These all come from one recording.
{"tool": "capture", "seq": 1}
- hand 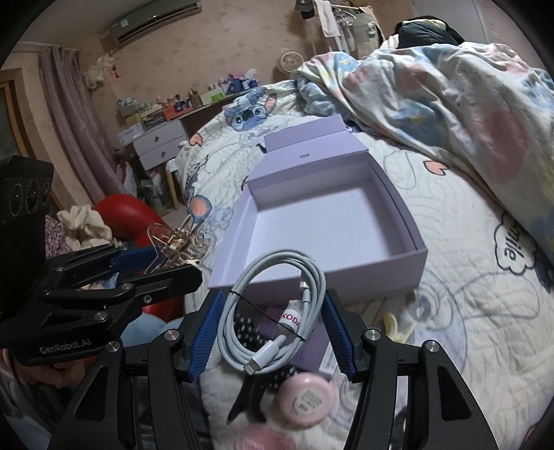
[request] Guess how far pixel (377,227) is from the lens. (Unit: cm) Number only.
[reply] 25.7
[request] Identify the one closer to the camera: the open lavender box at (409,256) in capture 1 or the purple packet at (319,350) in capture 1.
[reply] open lavender box
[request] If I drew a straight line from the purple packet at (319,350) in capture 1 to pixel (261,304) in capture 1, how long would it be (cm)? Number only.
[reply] 8.0
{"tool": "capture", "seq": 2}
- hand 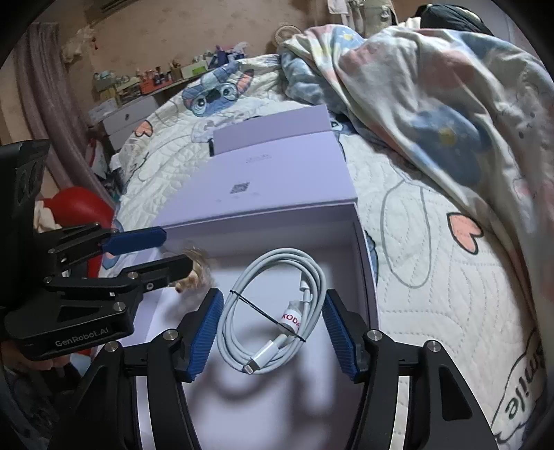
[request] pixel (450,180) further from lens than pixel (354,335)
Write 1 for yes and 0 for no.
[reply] 1
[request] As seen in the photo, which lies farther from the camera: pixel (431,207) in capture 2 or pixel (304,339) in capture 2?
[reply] pixel (431,207) in capture 2
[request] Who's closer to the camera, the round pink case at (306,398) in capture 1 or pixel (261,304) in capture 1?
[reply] round pink case at (306,398) in capture 1
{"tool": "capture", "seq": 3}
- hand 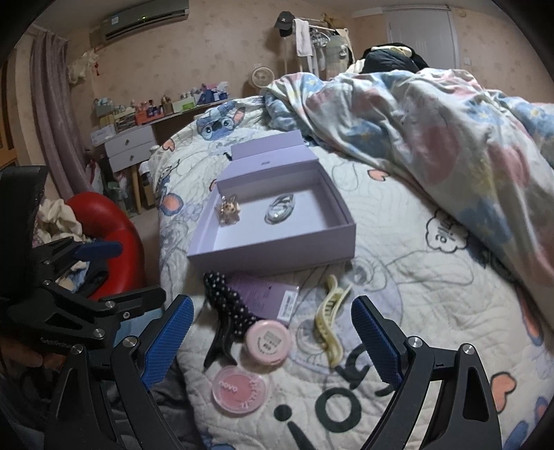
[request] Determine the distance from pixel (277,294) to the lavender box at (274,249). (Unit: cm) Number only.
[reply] 5.5
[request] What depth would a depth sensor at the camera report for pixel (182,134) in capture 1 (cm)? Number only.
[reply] 131.9
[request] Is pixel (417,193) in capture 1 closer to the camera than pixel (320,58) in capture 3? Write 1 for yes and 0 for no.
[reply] 1
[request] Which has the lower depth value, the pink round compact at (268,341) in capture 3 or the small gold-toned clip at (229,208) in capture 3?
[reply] pink round compact
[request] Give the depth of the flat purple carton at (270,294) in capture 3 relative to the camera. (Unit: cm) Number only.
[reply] 25.4
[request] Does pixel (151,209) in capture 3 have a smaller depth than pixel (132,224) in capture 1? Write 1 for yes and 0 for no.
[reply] 0
